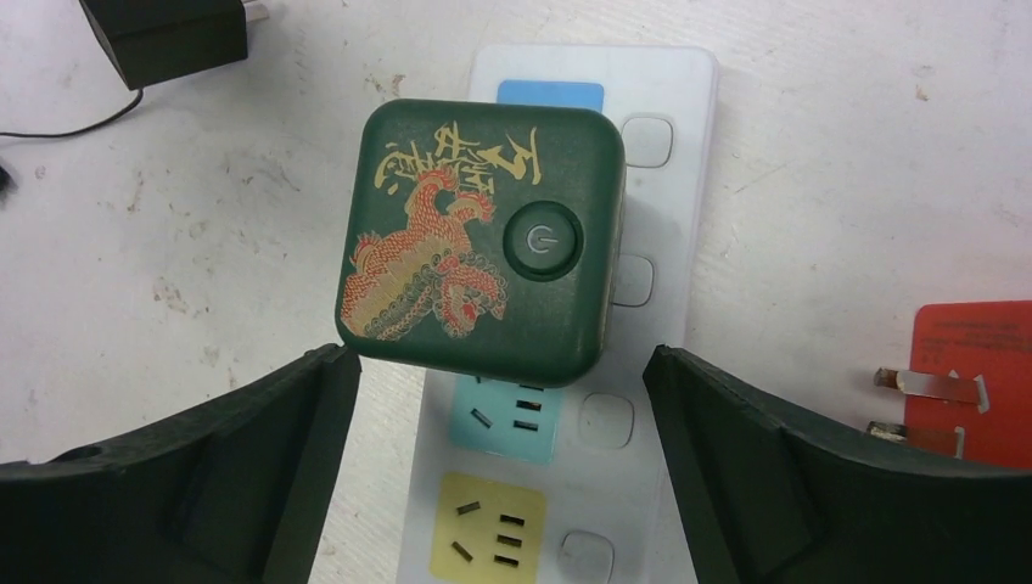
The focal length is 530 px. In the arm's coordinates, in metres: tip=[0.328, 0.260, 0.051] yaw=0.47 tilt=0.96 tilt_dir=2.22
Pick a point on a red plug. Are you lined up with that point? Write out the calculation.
Red plug: pixel (986, 342)
Going straight down, the gripper lands at: (501, 355)
Gap right in the picture ≈ 0.121 m
Gap up in the picture ≈ 0.005 m
Picture right, in the arm's axes = (cos(yaw), sin(yaw)) = (cos(0.47), sin(0.47)) = (0.892, 0.453)
Picture up, in the arm's axes = (-sin(yaw), cos(yaw)) = (-0.453, 0.892)
Move = gap right × picture right + gap up × picture up = 0.121 × (0.892, 0.453) + 0.005 × (-0.453, 0.892) = (0.106, 0.059) m
Goal = tip + move = (0.328, 0.260) + (0.106, 0.059) = (0.434, 0.319) m
Length of the move = √(0.106² + 0.059²) = 0.121 m
Lined up (within 0.02 m)? 0.121 ≥ 0.02, so no
